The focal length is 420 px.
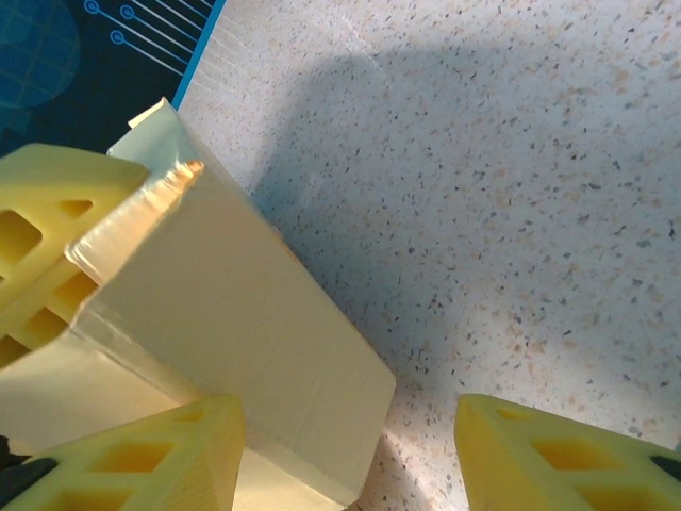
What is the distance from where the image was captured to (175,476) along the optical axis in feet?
0.198

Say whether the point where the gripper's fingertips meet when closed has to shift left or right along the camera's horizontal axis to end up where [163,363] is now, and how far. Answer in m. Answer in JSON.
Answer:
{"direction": "left", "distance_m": 0.038}

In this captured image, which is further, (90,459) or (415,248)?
(415,248)

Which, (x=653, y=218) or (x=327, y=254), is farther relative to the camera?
(x=327, y=254)

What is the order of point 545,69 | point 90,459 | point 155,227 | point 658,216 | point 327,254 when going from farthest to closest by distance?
point 327,254
point 545,69
point 658,216
point 155,227
point 90,459

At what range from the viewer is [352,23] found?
11.32 inches

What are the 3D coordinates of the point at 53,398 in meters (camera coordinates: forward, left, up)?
(0.095, 0.066, -0.032)

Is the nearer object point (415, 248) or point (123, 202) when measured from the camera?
point (123, 202)

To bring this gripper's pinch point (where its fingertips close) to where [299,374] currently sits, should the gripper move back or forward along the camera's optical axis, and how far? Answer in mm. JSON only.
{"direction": "forward", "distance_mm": 24}

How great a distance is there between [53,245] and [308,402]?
75 millimetres

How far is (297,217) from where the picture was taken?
0.268 metres

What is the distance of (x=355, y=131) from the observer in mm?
248

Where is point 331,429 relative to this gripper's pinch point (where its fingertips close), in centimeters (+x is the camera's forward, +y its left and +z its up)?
(3.1, 0.5, -1.6)

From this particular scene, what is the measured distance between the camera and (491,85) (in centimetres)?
18.3

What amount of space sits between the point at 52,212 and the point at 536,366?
144 mm

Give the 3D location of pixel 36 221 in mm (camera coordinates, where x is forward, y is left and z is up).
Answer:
(93, 69, 9)

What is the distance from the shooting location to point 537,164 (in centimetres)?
15.6

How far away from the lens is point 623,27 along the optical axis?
0.147 meters

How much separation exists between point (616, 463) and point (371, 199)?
172 millimetres

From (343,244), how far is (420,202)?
0.171 ft

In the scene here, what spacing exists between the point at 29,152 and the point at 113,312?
0.198 feet

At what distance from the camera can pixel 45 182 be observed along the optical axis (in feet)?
0.304

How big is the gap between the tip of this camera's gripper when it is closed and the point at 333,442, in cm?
3.7

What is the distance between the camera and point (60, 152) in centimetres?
10.8

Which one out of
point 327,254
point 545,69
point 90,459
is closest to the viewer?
point 90,459

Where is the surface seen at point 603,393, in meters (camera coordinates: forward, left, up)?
(0.120, -0.076, -0.039)

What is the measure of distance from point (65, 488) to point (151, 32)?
0.700 m
